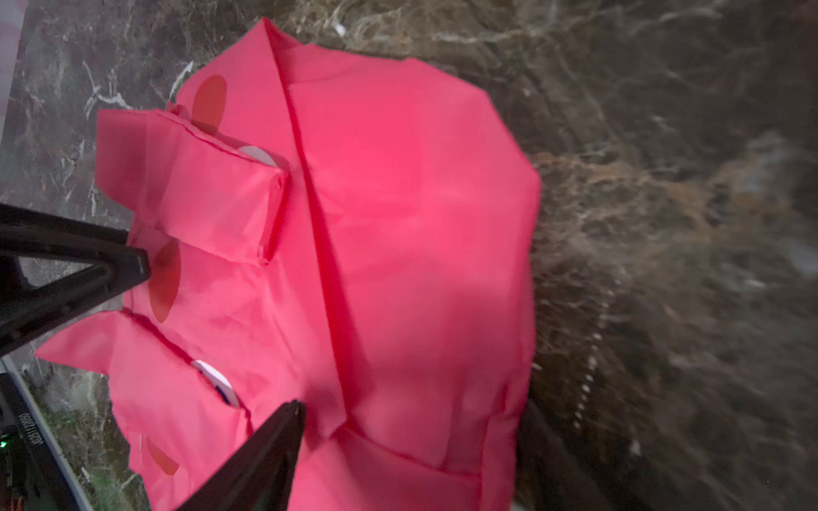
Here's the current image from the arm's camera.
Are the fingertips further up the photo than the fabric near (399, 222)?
No.
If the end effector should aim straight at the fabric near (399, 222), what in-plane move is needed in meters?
Left 0.00 m, up 0.05 m.
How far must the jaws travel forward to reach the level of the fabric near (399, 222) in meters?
0.04 m.
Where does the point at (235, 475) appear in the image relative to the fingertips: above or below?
Below.
